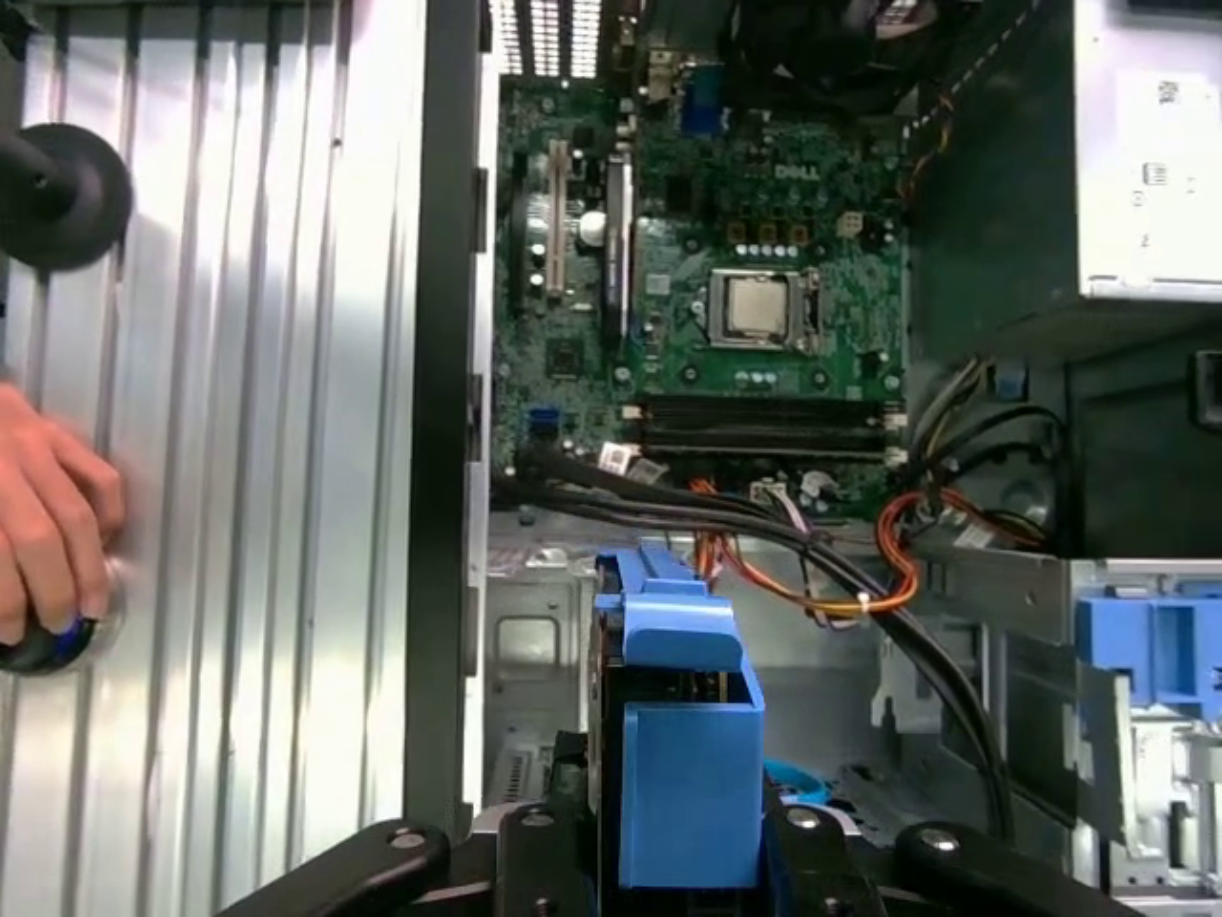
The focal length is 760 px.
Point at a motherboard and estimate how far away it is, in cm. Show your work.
Position in the image: (701, 258)
Opposite edges: (696, 475), (706, 68)
Size in pixels = sqrt((706 - 696)**2 + (475 - 68)**2) = 407 px
True size ~ 22.0 cm
Depth = focal length * true size / size in pixels = 760 * 22.0 / 407 = 41.1 cm
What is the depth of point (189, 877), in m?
0.417
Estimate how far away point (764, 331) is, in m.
0.427
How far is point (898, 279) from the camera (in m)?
0.441
